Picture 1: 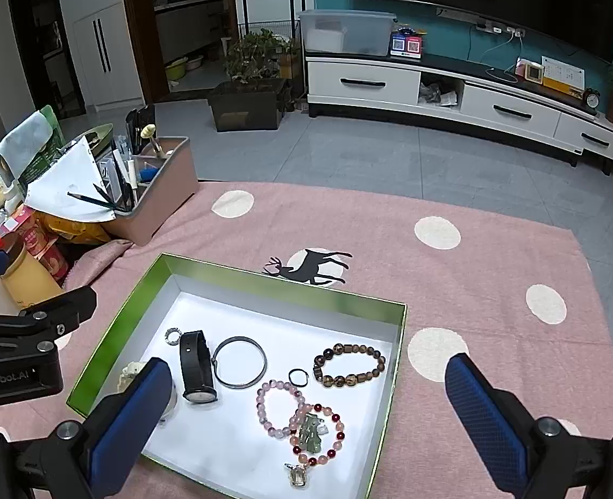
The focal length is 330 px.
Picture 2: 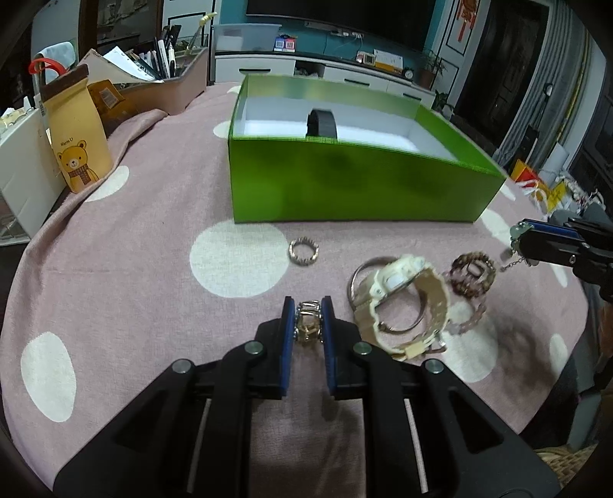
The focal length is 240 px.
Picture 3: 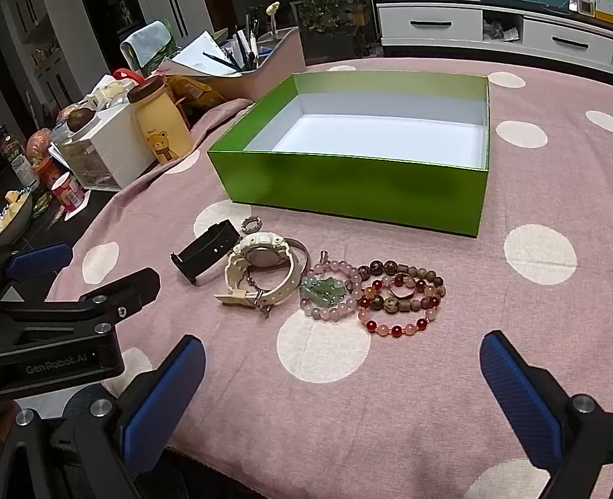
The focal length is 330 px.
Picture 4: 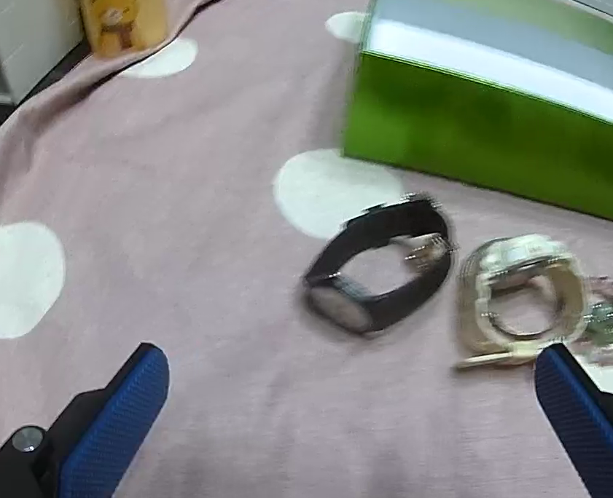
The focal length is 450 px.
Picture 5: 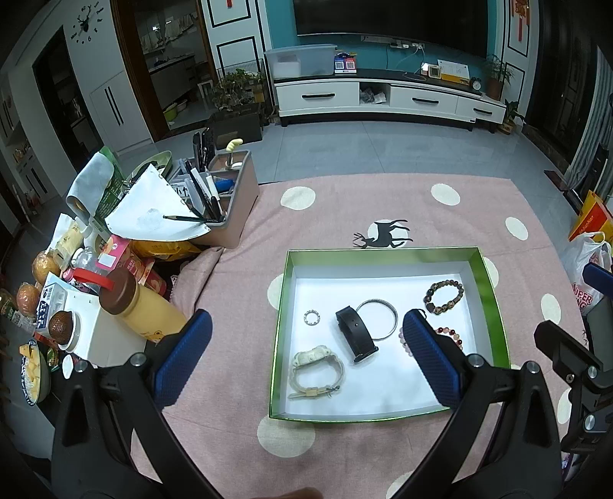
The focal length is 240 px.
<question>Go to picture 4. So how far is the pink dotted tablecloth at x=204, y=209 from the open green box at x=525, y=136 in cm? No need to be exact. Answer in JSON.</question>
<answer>{"result_cm": 18}</answer>
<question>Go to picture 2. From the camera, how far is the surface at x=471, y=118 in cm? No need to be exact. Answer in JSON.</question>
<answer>{"result_cm": 212}</answer>
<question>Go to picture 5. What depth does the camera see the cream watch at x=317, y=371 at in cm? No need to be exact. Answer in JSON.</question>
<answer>{"result_cm": 27}</answer>
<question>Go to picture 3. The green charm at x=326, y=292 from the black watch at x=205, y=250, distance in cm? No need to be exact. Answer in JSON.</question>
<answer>{"result_cm": 12}</answer>
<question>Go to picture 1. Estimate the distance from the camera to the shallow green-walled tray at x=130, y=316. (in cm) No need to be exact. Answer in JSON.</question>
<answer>{"result_cm": 32}</answer>
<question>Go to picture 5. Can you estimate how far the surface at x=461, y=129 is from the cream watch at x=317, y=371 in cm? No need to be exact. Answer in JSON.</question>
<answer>{"result_cm": 220}</answer>
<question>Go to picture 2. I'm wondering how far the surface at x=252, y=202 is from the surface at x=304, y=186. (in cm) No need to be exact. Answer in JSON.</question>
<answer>{"result_cm": 4}</answer>
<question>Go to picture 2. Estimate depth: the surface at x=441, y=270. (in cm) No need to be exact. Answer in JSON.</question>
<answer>{"result_cm": 18}</answer>
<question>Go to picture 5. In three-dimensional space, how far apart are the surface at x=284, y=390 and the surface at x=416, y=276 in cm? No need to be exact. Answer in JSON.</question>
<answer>{"result_cm": 25}</answer>
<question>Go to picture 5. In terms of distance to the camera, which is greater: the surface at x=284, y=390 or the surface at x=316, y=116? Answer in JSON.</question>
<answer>{"result": "surface at x=316, y=116"}</answer>
